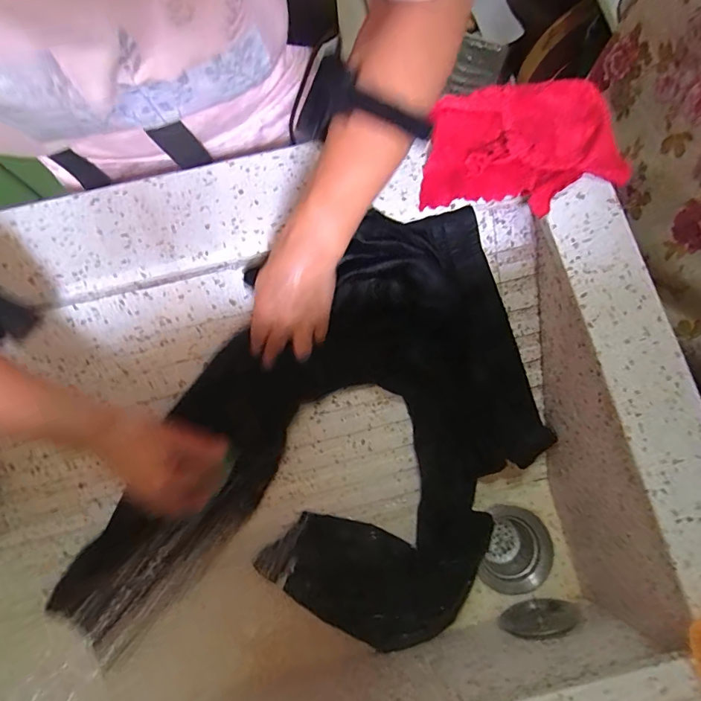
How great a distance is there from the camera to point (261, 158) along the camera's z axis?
45.4 cm

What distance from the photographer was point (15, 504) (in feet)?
1.642

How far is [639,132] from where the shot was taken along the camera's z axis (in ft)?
1.746

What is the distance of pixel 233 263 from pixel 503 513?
464mm

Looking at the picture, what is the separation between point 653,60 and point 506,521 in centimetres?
59.4

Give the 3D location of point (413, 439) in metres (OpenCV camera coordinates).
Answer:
(0.077, 0.109, 0.531)

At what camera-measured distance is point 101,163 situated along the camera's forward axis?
0.465m

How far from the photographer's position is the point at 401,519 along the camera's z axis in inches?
22.05

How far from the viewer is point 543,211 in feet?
1.402

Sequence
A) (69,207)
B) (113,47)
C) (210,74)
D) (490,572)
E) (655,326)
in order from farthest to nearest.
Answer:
(490,572) > (69,207) > (655,326) > (210,74) > (113,47)

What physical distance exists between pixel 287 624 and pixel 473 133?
0.590 metres

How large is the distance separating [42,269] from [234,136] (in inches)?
9.48

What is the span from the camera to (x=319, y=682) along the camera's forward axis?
474 mm

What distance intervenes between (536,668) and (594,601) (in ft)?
0.456

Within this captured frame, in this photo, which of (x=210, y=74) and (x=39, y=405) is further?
(x=39, y=405)

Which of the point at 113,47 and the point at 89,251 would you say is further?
the point at 89,251

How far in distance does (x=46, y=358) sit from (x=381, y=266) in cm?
36.3

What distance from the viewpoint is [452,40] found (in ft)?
0.982

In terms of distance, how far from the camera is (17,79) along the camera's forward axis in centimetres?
21.3

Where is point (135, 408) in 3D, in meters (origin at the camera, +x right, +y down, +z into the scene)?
(-0.240, 0.065, 0.483)

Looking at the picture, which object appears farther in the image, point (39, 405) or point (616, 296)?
point (616, 296)

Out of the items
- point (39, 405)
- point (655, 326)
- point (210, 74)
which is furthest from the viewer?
point (655, 326)

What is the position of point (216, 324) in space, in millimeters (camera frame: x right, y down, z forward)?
(-145, -29, 467)
